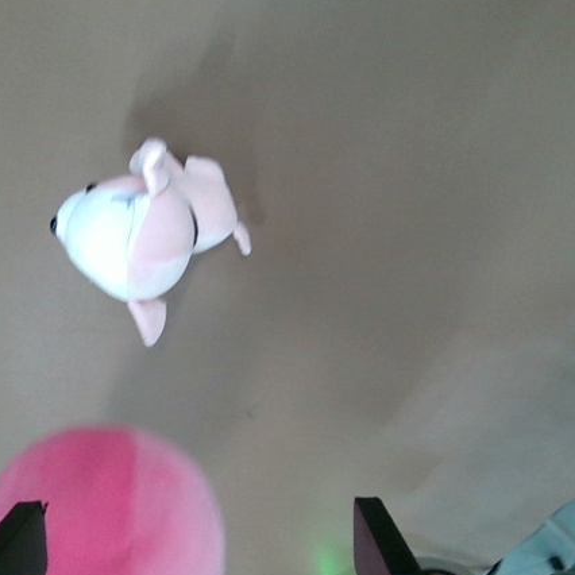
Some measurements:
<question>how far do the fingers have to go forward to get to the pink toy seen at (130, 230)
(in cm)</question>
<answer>Approximately 25.4 centimetres.</answer>
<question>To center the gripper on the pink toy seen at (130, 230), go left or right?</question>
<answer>It's left for the pink toy seen at (130, 230).</answer>
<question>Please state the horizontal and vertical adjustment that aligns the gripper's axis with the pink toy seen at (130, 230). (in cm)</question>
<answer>The gripper should go 6.7 centimetres left and 9.8 centimetres up.</answer>
